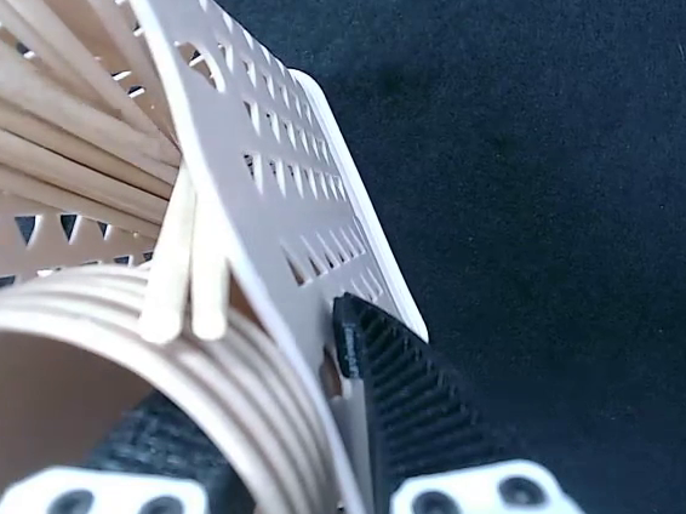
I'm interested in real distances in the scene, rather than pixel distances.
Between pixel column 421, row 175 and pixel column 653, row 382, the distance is 11.9 cm.
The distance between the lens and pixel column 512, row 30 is 19.7 cm.
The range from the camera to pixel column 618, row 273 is 20.6 cm.
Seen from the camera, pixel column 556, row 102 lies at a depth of 19.9 cm.
